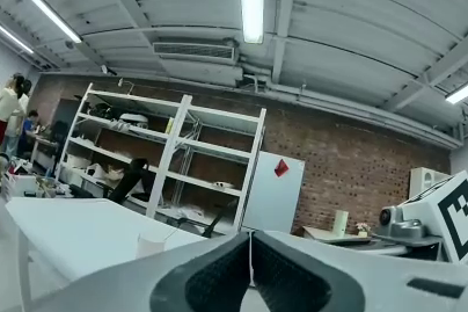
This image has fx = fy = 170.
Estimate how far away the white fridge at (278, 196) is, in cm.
184.8
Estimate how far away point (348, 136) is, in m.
2.528
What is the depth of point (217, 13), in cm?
178.4
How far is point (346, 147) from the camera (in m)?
2.486
